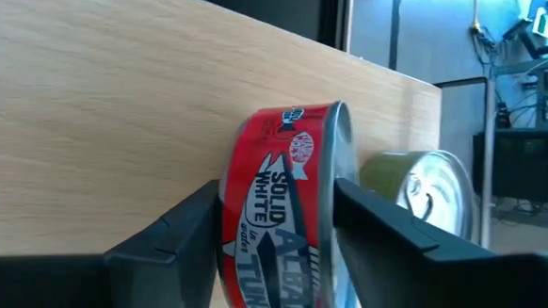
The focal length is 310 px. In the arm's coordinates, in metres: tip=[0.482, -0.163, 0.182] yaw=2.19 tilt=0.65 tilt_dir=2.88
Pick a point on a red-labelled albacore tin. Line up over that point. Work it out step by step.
Red-labelled albacore tin: at (287, 205)
Where the gripper would land: (230, 180)
Gap right in the image: about -0.016 m (measured parallel to the ground, though from here the point appears right of the landing spot)
Gap up in the image: about 0.000 m
Image right, in the arm's axes = (cos(yaw), sin(yaw)) = (cos(2.19), sin(2.19)) = (-0.580, 0.814)
Image up, in the arm's axes = (-sin(yaw), cos(yaw)) = (-0.814, -0.580)
Move = gap right * image right + gap up * image up = -0.016 * (-0.580, 0.814) + 0.000 * (-0.814, -0.580) = (0.009, -0.013) m
New position = tip + move = (0.482, -0.163) + (0.009, -0.013) = (0.491, -0.176) m
Length of the move = sqrt(0.009^2 + (-0.013)^2) = 0.016 m
Lined up before moving (within 0.02 m)? 0.016 < 0.02, so yes
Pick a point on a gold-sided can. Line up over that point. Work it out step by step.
Gold-sided can: at (416, 190)
Where the gripper would land: (230, 180)
Gap right in the image: about 0.102 m
Gap up in the image: about -0.009 m
Image right, in the arm's axes = (cos(yaw), sin(yaw)) = (cos(2.19), sin(2.19)) = (-0.580, 0.814)
Image up, in the arm's axes = (-sin(yaw), cos(yaw)) = (-0.814, -0.580)
Move = gap right * image right + gap up * image up = 0.102 * (-0.580, 0.814) + (-0.009) * (-0.814, -0.580) = (-0.052, 0.088) m
New position = tip + move = (0.482, -0.163) + (-0.052, 0.088) = (0.430, -0.075) m
Length of the move = sqrt((-0.052)^2 + 0.088^2) = 0.102 m
Lined up before moving (within 0.02 m)? 0.102 >= 0.02, so no
